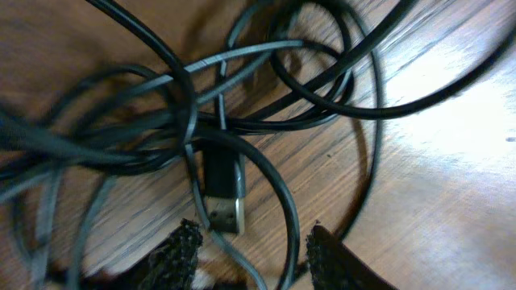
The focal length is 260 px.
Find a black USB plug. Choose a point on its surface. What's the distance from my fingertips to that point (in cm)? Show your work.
Where the fingertips would meet: pixel (255, 237), depth ≈ 9.5 cm
Black USB plug: pixel (224, 166), depth ≈ 10.4 cm
Forward = object depth − fingertip depth = 10.4 − 9.5 = 0.9 cm
Right of the fingertips ≈ -1.2 cm
Down from the fingertips ≈ -2.5 cm
Total distance = √(forward² + right² + down²) = √(0.9² + (-1.2)² + (-2.5)²) = 2.9 cm
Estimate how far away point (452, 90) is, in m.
0.117
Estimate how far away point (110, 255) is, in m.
0.112
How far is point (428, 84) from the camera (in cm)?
11.8
